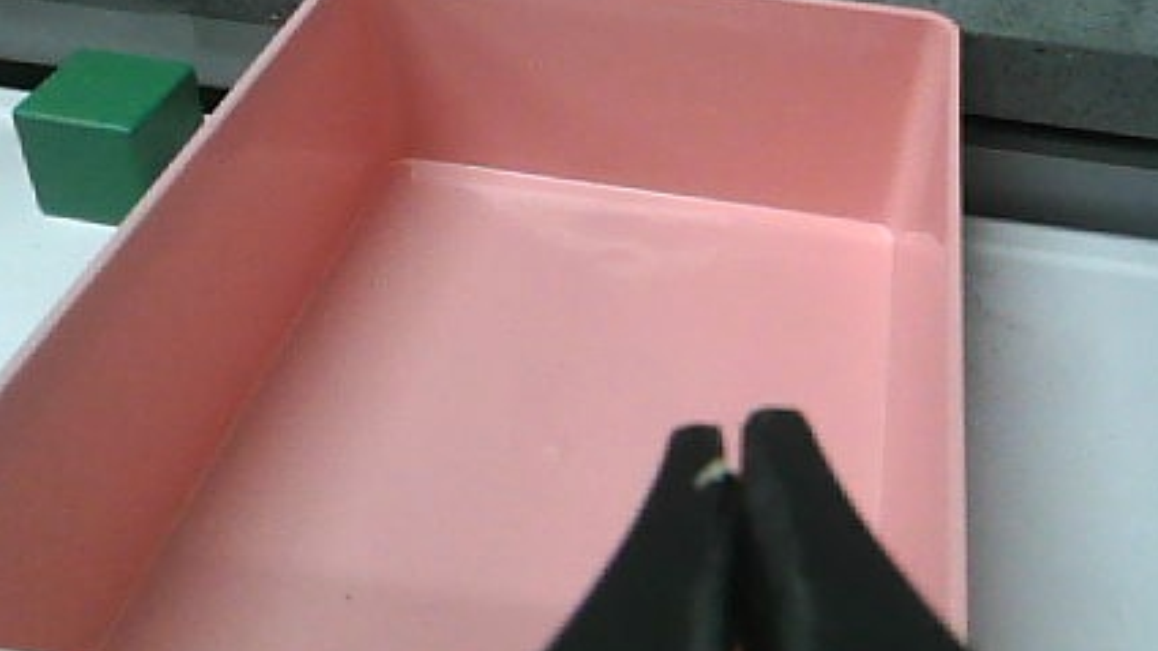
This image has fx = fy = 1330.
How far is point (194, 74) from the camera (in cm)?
54.0
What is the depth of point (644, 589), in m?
0.085
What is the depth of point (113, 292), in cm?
36.5
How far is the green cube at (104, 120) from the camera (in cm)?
50.4
